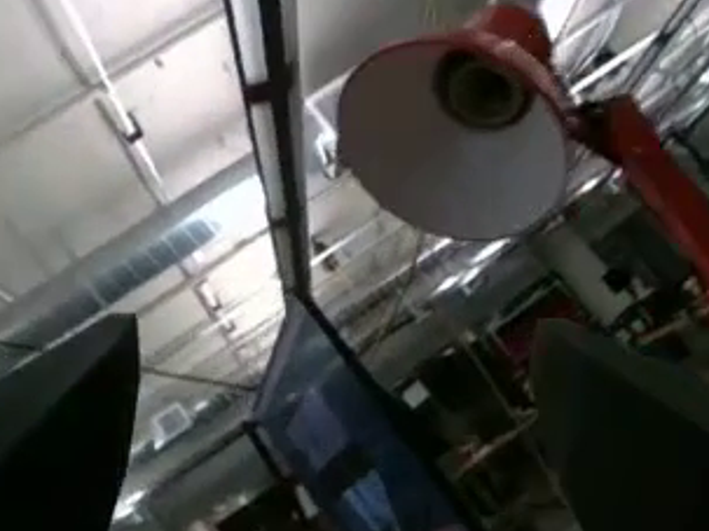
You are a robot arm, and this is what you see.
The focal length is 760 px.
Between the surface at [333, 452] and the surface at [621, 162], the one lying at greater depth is the surface at [333, 452].
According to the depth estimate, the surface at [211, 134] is 365cm from the camera.
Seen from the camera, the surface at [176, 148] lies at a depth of 356cm.
